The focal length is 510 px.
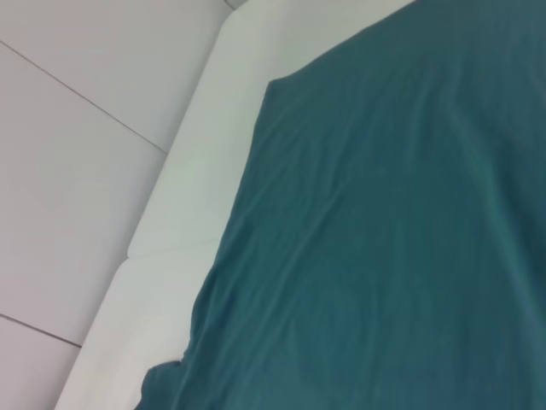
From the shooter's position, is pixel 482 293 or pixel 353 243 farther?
pixel 353 243

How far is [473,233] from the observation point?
0.396 metres

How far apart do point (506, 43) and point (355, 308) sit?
0.276 metres

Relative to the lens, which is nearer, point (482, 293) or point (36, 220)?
point (482, 293)

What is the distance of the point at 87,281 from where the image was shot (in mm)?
877

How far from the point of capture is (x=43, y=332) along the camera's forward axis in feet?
2.698

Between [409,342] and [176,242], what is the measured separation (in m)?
0.467

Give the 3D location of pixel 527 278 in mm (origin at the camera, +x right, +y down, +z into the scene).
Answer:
(165, 47, 346)

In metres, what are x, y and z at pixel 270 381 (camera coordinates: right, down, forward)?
(-0.007, 0.160, 0.476)

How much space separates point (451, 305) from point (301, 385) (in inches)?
5.90

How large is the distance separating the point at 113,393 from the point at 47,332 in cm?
20.9

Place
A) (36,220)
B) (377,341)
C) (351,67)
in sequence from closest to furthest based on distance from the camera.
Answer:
(377,341) → (351,67) → (36,220)

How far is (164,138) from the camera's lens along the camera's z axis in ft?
3.348

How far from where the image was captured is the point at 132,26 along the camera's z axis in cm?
100.2

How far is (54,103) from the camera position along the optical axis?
0.889m

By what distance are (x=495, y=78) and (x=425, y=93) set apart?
2.94 inches

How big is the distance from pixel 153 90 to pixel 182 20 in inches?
6.90

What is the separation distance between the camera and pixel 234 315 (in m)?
0.566

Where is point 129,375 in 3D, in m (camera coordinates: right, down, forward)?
(-0.194, 0.220, 0.681)

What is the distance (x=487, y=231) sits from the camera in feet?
1.267

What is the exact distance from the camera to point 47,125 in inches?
34.52

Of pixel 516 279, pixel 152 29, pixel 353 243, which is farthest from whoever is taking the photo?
pixel 152 29
